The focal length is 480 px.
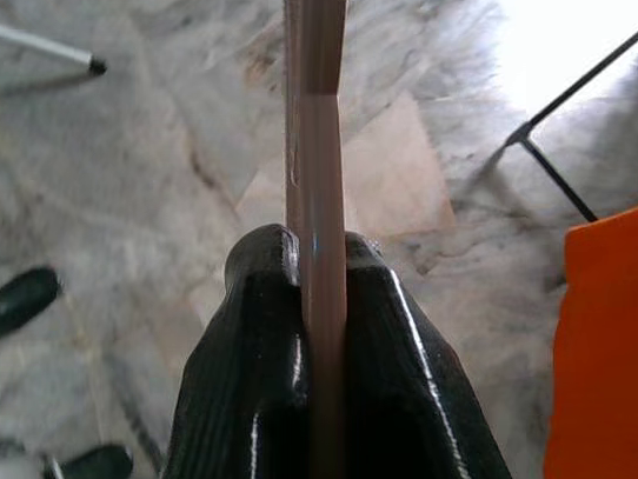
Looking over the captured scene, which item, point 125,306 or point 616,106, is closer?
point 125,306

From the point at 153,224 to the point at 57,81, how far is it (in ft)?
1.092

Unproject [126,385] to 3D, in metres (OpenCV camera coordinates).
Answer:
(-0.288, 0.218, 0.701)

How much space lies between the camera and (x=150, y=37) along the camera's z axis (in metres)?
0.934

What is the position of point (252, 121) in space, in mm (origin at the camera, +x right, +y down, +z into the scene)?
(-129, -227, 919)

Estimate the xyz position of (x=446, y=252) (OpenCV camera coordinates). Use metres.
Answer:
(0.241, 0.025, 0.921)

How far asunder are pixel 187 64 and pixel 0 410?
67.5 centimetres

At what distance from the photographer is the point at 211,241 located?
2.669ft

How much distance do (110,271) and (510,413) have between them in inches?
28.40

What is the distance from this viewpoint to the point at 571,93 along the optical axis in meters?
0.940

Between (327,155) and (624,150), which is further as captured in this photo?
(624,150)

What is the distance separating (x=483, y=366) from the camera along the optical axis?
0.861 m

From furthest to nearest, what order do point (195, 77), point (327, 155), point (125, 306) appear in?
point (195, 77)
point (125, 306)
point (327, 155)

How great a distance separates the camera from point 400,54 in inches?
42.72

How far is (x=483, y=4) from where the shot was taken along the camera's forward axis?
122.4 centimetres

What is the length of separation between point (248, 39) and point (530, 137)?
652 mm

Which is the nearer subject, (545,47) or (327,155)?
(327,155)

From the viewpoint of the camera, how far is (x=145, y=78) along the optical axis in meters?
0.898

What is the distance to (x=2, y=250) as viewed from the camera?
28.57 inches

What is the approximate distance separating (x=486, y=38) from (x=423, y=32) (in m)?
0.170

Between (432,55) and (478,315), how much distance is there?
603 millimetres

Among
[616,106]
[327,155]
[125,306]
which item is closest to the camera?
[327,155]

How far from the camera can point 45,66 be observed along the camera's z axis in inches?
33.79
